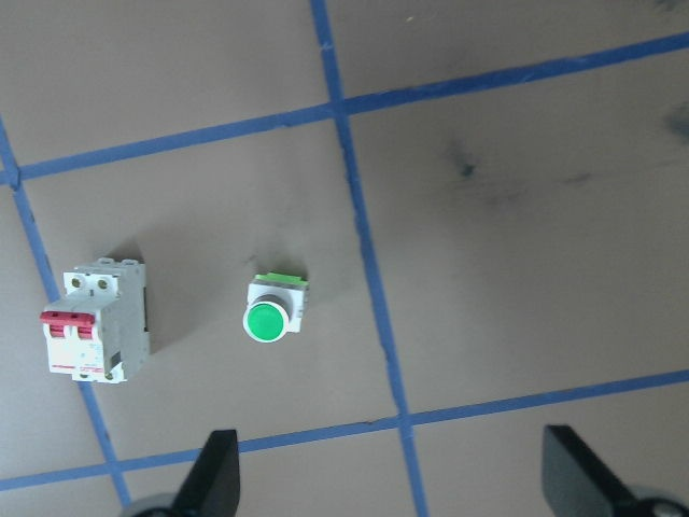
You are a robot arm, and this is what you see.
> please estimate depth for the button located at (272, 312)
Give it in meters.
Approximately 0.305 meters.
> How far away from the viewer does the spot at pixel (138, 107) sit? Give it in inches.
That's 13.5 inches.
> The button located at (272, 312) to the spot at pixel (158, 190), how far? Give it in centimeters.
Straight line: 13.0 centimeters.
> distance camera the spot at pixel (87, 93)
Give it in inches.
Estimated at 13.4 inches.
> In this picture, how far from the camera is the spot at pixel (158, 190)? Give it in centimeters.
That's 35.4 centimeters.
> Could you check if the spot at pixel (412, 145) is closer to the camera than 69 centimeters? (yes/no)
yes
